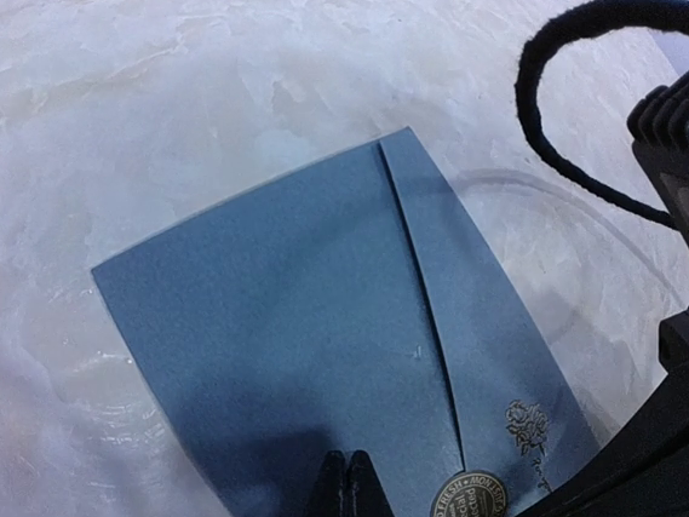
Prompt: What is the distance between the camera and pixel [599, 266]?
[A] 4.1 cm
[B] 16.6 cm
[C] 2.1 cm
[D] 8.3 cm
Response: B

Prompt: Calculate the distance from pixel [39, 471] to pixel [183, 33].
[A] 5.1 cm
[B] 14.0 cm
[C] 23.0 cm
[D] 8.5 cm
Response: B

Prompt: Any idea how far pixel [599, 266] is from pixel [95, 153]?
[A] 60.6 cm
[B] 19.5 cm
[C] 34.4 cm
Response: B

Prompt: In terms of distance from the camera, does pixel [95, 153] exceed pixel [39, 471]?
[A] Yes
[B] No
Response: A

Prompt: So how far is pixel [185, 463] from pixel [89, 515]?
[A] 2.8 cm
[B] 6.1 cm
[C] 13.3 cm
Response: A

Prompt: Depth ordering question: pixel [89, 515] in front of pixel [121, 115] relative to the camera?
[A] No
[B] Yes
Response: B

